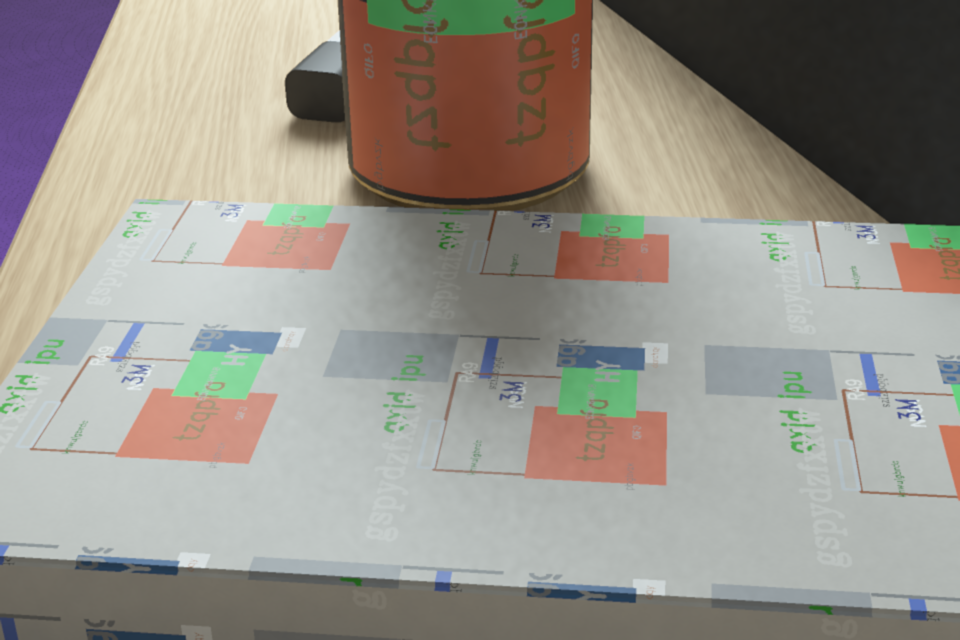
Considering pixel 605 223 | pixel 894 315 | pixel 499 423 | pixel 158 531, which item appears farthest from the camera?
pixel 605 223

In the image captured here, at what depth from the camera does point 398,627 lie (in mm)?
237

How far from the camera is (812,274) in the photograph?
12.48 inches

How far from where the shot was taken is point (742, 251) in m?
0.327

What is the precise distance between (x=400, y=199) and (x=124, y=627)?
17.1cm

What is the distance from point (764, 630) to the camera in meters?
0.229

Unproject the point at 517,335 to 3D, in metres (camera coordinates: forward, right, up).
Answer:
(0.297, 0.007, -0.003)

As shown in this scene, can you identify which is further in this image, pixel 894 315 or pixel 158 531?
pixel 894 315

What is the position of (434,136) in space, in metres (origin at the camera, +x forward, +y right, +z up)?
(0.377, -0.011, 0.046)

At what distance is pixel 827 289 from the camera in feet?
1.021

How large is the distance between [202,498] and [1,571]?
0.034 meters

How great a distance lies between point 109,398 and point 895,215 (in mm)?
204

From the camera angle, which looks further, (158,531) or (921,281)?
(921,281)

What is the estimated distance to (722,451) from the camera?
0.262 m

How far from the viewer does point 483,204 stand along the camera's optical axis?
1.263 feet

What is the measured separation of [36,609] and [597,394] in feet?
0.343

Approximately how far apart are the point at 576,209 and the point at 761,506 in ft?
0.520

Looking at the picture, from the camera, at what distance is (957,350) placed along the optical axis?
289 millimetres

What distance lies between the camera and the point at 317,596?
9.28 inches

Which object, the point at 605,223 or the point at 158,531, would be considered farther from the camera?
the point at 605,223

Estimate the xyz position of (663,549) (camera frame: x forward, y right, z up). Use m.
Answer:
(0.239, 0.029, -0.036)

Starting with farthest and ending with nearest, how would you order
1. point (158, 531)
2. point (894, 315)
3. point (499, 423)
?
point (894, 315) > point (499, 423) > point (158, 531)

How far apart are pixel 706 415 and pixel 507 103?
12.8cm
